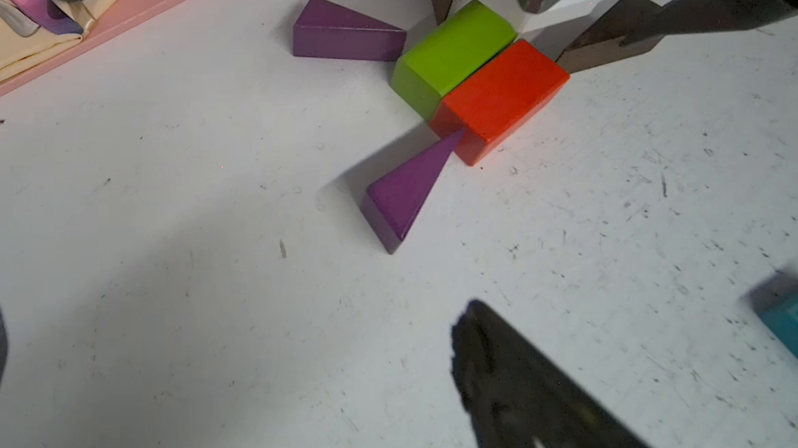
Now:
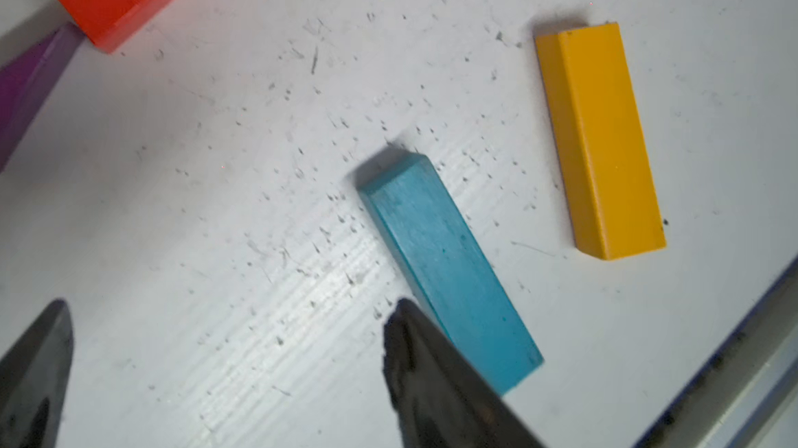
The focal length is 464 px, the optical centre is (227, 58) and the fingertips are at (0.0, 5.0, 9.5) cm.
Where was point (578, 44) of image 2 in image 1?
out of view
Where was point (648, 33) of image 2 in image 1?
out of view
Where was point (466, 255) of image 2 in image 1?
out of view
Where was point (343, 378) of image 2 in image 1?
out of view
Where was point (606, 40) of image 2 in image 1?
out of view
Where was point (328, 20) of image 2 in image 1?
[665, 152]
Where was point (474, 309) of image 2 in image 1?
out of view
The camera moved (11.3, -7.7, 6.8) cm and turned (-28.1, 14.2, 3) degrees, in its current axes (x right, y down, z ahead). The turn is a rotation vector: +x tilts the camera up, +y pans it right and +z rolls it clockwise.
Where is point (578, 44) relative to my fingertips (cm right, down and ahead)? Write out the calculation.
In image 1: out of view, so can't triangulate
Estimated depth ≈ 19.7 cm
Right of the camera = (x - centre x) × depth / focal length = (578 - 227) × 19.7 / 464 = 14.9 cm
Down from the camera = (y - centre y) × depth / focal length = (44 - 58) × 19.7 / 464 = -0.6 cm
Offset = (right, down, depth) - fingertips = (14.9, -0.6, 19.7) - (0.0, 5.0, 9.5) = (14.9, -5.6, 10.2) cm
Between the fingers? no
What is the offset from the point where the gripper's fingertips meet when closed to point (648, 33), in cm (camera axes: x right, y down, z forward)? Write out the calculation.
In image 1: out of view, so can't triangulate
Estimated depth ≈ 21.7 cm
Right of the camera = (x - centre x) × depth / focal length = (648 - 227) × 21.7 / 464 = 19.7 cm
Down from the camera = (y - centre y) × depth / focal length = (33 - 58) × 21.7 / 464 = -1.2 cm
Offset = (right, down, depth) - fingertips = (19.7, -1.2, 21.7) - (0.0, 5.0, 9.5) = (19.7, -6.2, 12.2) cm
Between the fingers? no
